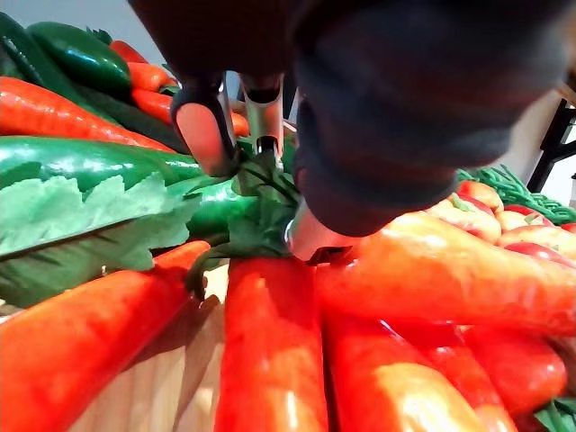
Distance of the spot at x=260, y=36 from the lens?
The depth is 6.4 centimeters.
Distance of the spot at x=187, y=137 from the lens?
The depth is 9.9 centimeters.
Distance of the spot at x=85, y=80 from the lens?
The depth is 28.1 centimeters.
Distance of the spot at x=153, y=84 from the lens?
The depth is 31.6 centimeters.
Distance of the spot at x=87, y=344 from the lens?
The depth is 7.7 centimeters.
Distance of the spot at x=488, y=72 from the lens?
The depth is 4.0 centimeters.
